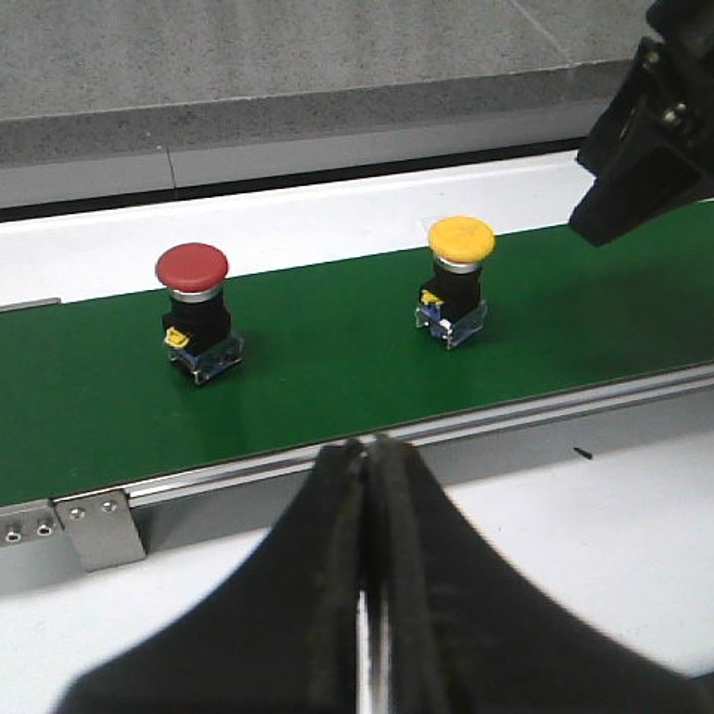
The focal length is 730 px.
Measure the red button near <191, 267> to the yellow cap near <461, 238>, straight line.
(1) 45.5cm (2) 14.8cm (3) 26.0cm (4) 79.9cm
(2) 14.8cm
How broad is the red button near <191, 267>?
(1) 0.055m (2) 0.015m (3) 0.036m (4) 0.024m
(3) 0.036m
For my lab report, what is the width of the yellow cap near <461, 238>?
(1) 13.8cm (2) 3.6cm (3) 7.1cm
(2) 3.6cm
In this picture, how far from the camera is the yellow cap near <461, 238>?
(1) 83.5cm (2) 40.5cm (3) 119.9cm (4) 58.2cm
(2) 40.5cm
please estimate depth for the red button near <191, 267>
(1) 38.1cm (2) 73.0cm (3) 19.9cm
(1) 38.1cm
